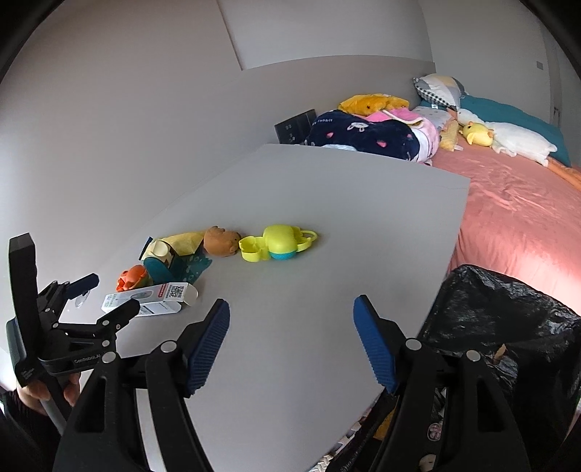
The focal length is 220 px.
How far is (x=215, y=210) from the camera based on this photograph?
0.359 m

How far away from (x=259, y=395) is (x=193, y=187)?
1.491 ft

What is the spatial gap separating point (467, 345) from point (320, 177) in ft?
1.358

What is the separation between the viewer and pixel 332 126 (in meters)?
0.522

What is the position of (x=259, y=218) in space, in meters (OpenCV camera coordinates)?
(-0.046, -0.036, 0.304)

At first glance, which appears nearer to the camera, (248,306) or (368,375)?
(368,375)

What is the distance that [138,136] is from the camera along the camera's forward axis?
1.076 feet

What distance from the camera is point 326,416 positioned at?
120 millimetres

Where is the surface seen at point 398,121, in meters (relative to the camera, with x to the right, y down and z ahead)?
(0.282, -0.328, 0.474)

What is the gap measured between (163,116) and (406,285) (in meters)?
0.504

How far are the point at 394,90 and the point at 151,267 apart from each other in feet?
4.545

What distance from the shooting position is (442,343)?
12.26 inches

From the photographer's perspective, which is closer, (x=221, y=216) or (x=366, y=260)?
(x=366, y=260)

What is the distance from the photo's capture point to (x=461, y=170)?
0.707m

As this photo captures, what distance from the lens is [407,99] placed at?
1110 mm

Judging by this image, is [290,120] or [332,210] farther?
[290,120]

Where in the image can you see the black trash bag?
(508, 326)

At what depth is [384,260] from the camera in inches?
7.98
